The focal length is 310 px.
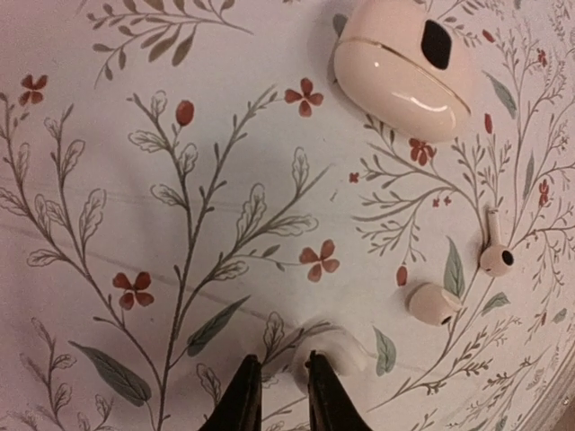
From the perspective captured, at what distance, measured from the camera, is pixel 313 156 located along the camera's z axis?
9.8 centimetres

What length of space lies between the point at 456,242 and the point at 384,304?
4.3 cm

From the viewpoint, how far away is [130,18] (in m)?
0.078

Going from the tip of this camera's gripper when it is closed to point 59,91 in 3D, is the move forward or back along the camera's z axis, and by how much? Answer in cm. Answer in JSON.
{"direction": "back", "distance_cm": 1.9}

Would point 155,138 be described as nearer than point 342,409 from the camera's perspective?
No

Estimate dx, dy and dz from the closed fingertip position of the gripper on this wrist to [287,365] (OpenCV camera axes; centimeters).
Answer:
(0.0, 0.5, 1.0)

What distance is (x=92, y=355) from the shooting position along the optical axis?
0.085m

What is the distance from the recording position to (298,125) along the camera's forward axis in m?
0.096

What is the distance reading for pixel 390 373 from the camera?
0.382 ft

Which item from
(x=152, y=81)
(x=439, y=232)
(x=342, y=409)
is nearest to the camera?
(x=342, y=409)

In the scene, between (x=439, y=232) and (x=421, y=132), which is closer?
(x=421, y=132)

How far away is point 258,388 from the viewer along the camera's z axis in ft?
0.255

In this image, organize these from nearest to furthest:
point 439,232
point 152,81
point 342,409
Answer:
1. point 342,409
2. point 152,81
3. point 439,232

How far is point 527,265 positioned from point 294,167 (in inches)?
5.88

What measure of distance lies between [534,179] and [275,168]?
146 mm

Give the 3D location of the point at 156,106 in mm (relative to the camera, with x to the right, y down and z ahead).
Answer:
(-39, -32, 84)

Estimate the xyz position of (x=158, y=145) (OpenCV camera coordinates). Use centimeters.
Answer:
(-3.8, -2.0, 8.6)

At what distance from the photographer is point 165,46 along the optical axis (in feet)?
0.271

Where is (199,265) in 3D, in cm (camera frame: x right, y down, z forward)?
(-2.7, 1.7, 9.2)

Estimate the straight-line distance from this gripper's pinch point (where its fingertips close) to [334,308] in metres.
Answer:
0.027

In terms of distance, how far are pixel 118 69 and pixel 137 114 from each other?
0.017m

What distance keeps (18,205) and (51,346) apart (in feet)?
0.167

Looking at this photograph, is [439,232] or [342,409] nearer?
[342,409]

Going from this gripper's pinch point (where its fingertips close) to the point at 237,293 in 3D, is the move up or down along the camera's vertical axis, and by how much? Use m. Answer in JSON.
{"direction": "up", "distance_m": 0.025}

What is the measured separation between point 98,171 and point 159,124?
24 mm

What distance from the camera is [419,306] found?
0.107m

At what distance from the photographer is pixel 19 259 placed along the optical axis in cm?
7.6
